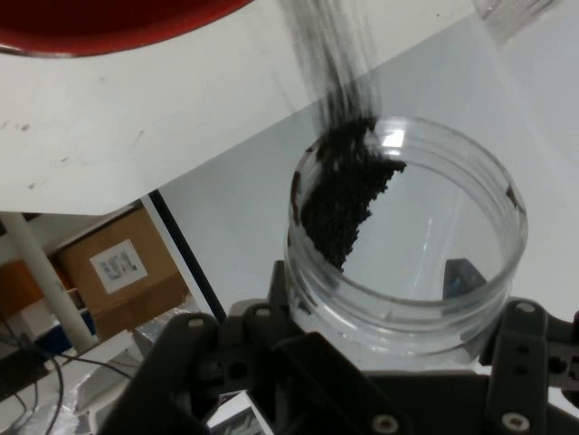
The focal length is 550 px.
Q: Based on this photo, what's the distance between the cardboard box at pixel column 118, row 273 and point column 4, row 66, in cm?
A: 98.7 centimeters.
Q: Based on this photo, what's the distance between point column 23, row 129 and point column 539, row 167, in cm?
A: 85.4 centimeters.
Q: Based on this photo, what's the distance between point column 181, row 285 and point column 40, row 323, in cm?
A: 28.6 centimeters.
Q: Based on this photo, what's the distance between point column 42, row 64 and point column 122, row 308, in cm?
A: 98.8 centimeters.
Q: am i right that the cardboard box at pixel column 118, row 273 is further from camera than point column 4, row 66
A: Yes.
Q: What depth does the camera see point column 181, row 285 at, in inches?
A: 47.1 inches.
